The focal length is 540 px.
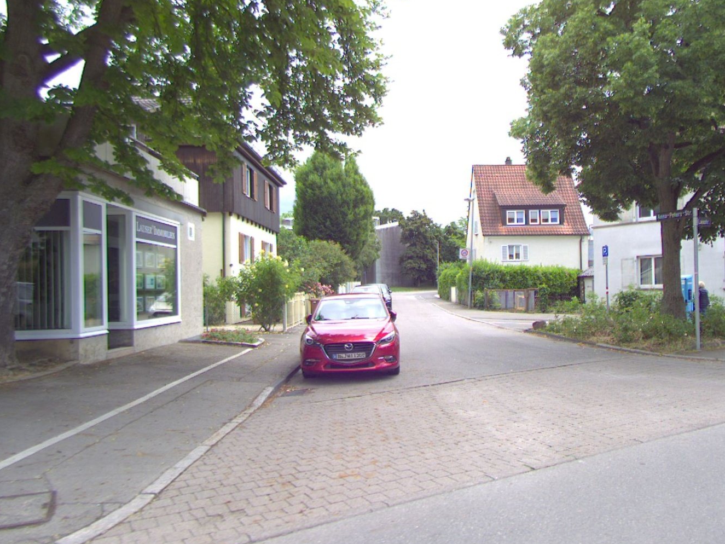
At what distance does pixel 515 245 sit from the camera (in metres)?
42.5

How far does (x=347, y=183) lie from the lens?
4035 cm

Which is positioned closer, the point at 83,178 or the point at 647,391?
the point at 647,391

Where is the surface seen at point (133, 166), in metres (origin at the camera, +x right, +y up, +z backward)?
(-3.87, 1.73, -9.38)

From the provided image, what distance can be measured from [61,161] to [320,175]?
32.3 meters

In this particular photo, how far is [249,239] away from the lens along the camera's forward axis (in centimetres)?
2516

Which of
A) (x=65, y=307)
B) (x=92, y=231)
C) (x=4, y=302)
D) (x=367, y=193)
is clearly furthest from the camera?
(x=367, y=193)

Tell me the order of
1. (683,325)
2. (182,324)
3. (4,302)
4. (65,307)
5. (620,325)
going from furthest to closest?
(182,324)
(620,325)
(683,325)
(65,307)
(4,302)

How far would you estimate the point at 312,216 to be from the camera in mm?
40168

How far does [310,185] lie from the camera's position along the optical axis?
39896 mm

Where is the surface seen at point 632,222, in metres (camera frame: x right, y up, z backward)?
(13.00, 2.29, -25.38)

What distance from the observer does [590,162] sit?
16701 mm

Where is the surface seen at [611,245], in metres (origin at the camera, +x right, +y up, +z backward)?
(12.43, 1.28, -26.30)

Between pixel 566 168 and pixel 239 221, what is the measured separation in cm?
1429

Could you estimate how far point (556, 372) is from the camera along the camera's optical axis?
9.20m

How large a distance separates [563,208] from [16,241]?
4146cm

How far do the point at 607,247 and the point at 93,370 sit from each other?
79.9 ft

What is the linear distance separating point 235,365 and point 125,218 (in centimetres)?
391

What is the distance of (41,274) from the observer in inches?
416

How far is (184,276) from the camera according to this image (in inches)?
569

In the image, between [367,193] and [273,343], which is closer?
[273,343]

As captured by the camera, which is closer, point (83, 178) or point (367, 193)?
point (83, 178)

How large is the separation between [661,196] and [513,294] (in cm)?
1839
